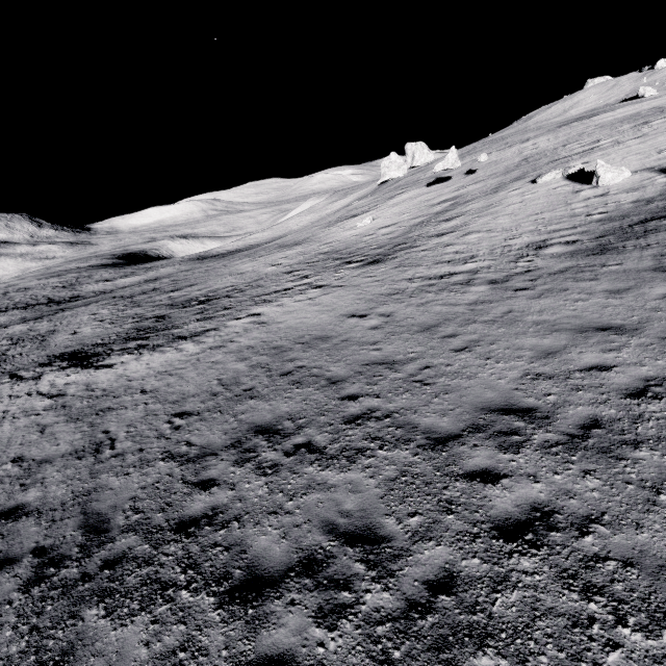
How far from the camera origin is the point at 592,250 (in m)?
13.8

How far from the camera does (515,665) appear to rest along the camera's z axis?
358 cm

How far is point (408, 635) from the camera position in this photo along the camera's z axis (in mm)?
4062

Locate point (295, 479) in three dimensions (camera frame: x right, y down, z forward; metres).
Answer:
(-0.79, 3.06, 6.96)

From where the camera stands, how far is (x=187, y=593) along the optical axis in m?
5.25

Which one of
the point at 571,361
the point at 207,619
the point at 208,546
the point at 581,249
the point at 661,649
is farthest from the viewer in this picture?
the point at 581,249

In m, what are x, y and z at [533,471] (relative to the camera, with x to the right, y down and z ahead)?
(3.39, 2.35, 5.63)

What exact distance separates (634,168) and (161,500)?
28.7 metres

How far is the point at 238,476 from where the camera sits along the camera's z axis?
7.50 metres

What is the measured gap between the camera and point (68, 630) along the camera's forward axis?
17.0 ft

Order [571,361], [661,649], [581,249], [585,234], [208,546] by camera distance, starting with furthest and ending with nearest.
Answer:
[585,234] > [581,249] > [571,361] > [208,546] > [661,649]

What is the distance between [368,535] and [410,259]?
59.4 feet

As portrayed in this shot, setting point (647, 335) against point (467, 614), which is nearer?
point (467, 614)

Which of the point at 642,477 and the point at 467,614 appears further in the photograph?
the point at 642,477

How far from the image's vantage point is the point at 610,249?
13.3 m

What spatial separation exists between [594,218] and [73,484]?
77.4 ft

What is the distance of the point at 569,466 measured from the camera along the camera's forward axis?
5539 mm

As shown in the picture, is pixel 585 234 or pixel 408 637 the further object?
pixel 585 234

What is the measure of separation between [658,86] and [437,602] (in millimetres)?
109571

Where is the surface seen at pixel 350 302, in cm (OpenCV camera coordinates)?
(89, -159, 1728)

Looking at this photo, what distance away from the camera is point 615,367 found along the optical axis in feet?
24.2

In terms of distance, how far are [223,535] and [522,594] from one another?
4.82 meters

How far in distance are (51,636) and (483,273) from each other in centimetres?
1693
